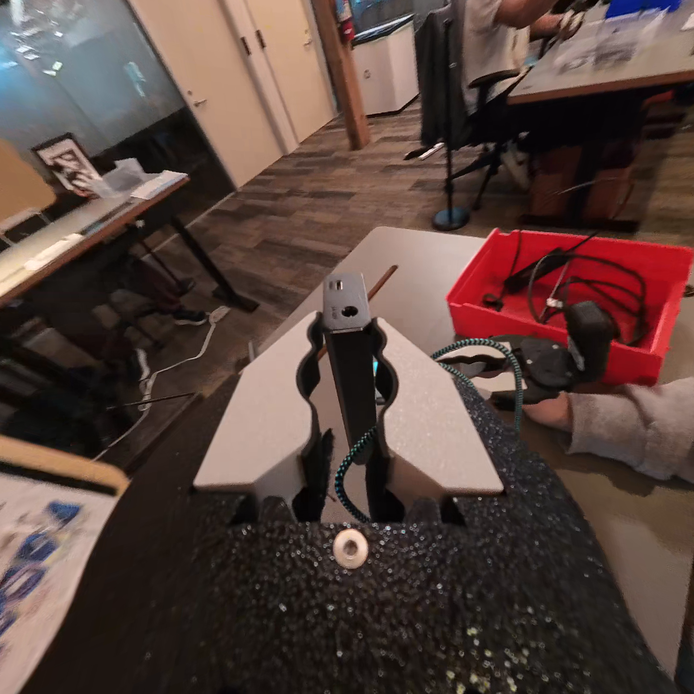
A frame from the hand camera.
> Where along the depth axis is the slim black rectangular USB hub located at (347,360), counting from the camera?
around 0.14 metres
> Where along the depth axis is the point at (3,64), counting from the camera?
around 2.23 metres
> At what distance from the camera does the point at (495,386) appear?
around 0.35 metres
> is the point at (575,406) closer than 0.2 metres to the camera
no
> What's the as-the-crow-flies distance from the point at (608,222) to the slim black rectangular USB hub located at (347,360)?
around 2.07 metres
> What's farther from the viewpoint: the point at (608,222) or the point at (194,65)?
the point at (194,65)
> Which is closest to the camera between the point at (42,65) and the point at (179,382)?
the point at (179,382)
